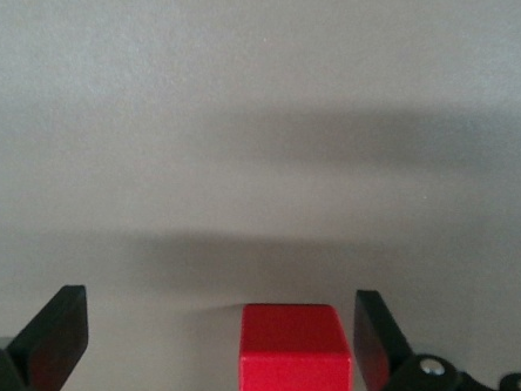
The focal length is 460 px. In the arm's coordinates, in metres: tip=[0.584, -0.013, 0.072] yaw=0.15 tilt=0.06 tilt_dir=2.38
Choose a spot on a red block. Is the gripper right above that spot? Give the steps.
Red block: pixel (295, 355)
Spot straight below the gripper: (236, 256)
Offset right in the image ≈ 0.029 m
Offset up in the image ≈ -0.032 m
Image right, in the arm's axes = (cos(yaw), sin(yaw)) = (cos(0.15), sin(0.15)) = (0.989, 0.149)
Image up, in the arm's axes = (-sin(yaw), cos(yaw)) = (-0.149, 0.989)
Move = offset right · image right + offset up · image up = 0.029 · (0.989, 0.149) + (-0.032) · (-0.149, 0.989) = (0.033, -0.027) m
New position = tip + move = (0.584, -0.013) + (0.033, -0.027) = (0.617, -0.040) m
Distance to move = √(0.033² + (-0.027)²) = 0.043 m
Lined up (within 0.02 m)? 0.043 ≥ 0.02, so no
